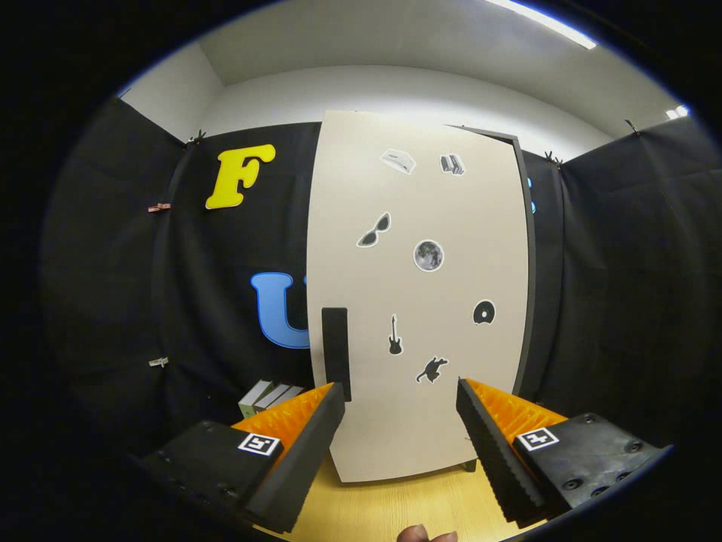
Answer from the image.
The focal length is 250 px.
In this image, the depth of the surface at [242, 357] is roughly 73 cm.
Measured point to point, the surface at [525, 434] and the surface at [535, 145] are 138 cm apart.
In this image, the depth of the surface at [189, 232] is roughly 76 cm.
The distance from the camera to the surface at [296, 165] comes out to 81 cm.
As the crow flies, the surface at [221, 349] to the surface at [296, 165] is 79 cm.
